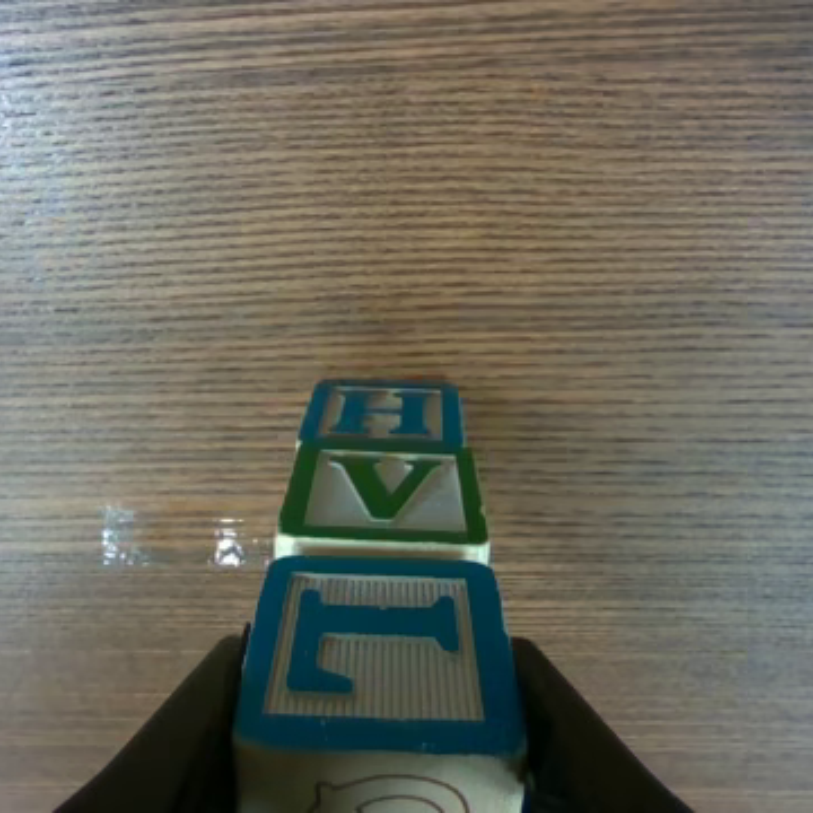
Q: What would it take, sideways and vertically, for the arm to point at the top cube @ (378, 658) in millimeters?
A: right 0 mm, up 12 mm
